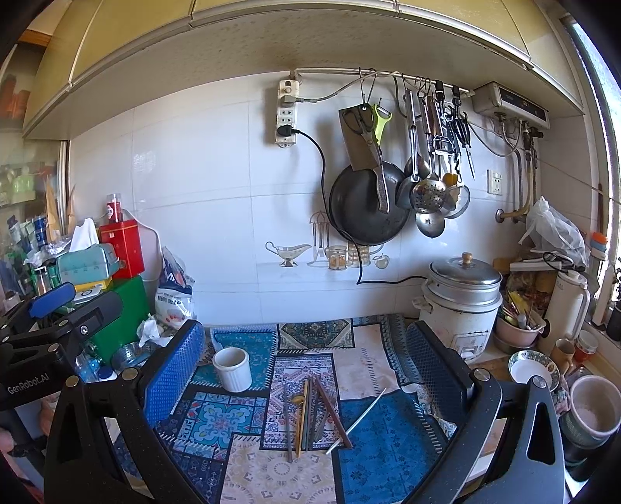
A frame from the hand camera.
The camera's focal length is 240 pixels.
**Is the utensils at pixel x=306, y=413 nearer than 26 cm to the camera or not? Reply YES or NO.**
NO

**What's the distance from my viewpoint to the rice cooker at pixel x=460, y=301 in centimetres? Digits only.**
48.6

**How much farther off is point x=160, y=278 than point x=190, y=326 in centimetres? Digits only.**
55.0

